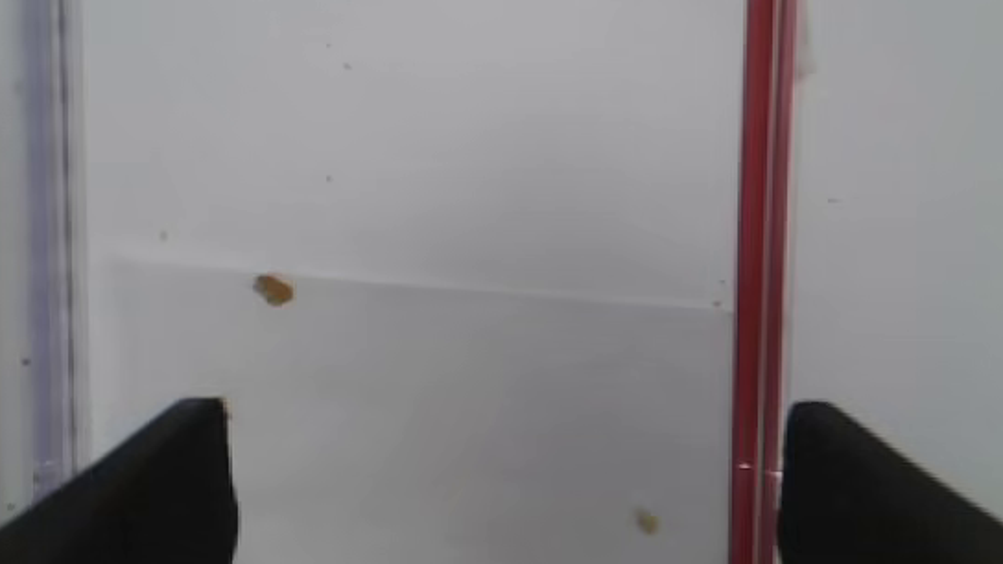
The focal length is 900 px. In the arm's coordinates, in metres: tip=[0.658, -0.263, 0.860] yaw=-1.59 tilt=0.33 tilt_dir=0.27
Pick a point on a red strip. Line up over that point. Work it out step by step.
Red strip: pixel (771, 10)
Where the gripper would land: (540, 340)
Gap right in the image: about 0.051 m
Gap up in the image: about 0.075 m
Image right, in the arm's axes = (cos(yaw), sin(yaw)) = (cos(-1.59), sin(-1.59)) = (-0.019, -1.000)
Image up, in the arm's axes = (-sin(yaw), cos(yaw)) = (1.000, -0.019)
Move = gap right * image right + gap up * image up = 0.051 * (-0.019, -1.000) + 0.075 * (1.000, -0.019) = (0.074, -0.052) m
Target = tip + move = (0.658, -0.263) + (0.074, -0.052) = (0.732, -0.315) m
Length of the move = sqrt(0.074^2 + (-0.052)^2) = 0.090 m
Lined up before the move (within 0.02 m)? 0.090 >= 0.02, so no
